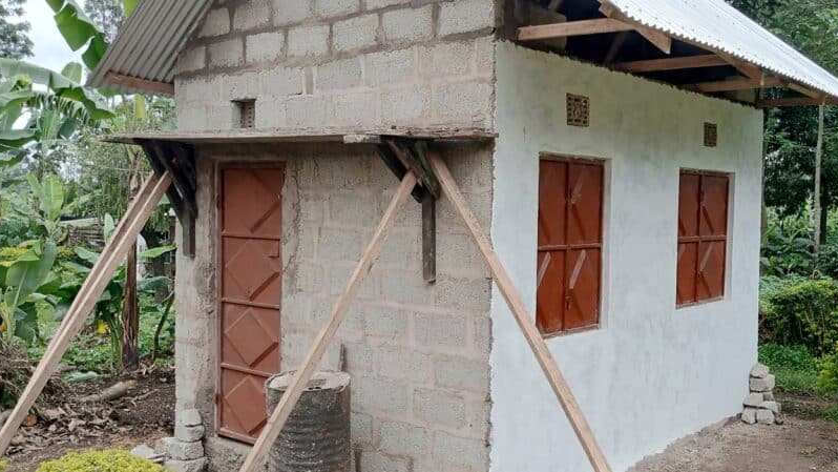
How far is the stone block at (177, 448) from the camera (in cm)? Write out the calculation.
Edge pixels: (156, 447), (204, 449)
Physical span ≈ 36.6 cm
Span in the image = √((204 − 156)² + (449 − 447)²) = 48 px
Focal length ≈ 810 px
Depth = focal length × physical span ÷ span in the image = 810 × 36.6 ÷ 48 = 617.6 cm
